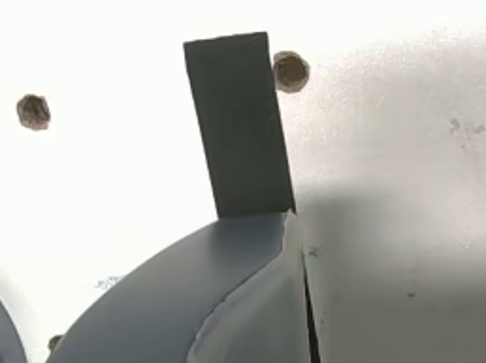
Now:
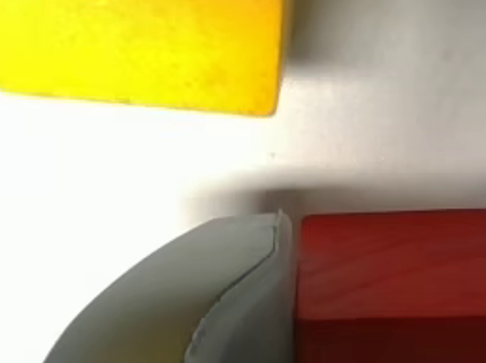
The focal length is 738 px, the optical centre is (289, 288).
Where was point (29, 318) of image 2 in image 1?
out of view
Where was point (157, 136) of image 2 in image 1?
out of view
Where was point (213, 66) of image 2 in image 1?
out of view
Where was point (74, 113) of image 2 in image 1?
out of view
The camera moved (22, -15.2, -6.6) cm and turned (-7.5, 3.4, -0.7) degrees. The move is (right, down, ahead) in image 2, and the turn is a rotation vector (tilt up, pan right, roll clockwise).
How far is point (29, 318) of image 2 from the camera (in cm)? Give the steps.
Match in image 1: out of view, so can't triangulate
Estimated depth ≈ 17.1 cm
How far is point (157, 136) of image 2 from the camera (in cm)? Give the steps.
Match in image 1: out of view, so can't triangulate
Estimated depth ≈ 14.6 cm
